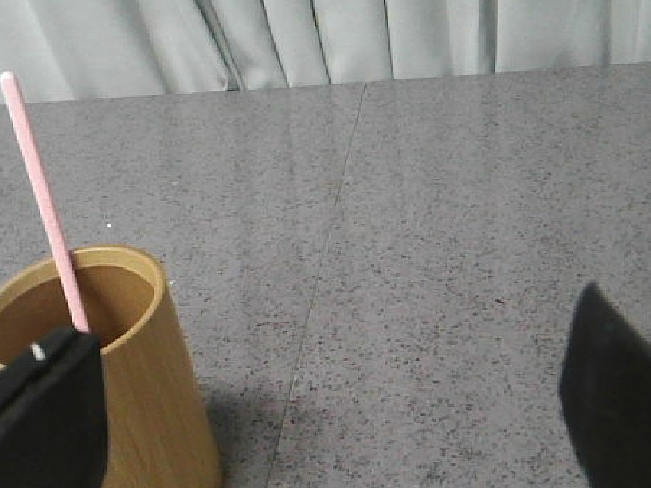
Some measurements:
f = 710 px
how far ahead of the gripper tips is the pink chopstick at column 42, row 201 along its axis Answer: 17.2cm.
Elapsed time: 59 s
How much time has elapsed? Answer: 59 seconds
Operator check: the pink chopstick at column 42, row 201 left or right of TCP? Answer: Left.
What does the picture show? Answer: A thin pink stick stands in a tan cylindrical cup on a speckled grey surface, with dark gripper fingers at the edges and pale pleated fabric behind.
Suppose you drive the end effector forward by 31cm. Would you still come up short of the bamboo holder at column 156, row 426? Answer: No.
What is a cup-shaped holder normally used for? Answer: Holding utensils or pens
